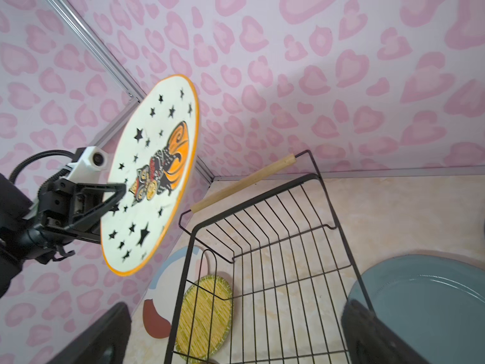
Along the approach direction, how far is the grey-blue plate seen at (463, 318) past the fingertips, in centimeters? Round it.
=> 12 cm
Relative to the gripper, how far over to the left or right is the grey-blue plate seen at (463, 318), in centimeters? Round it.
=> right by 32 cm
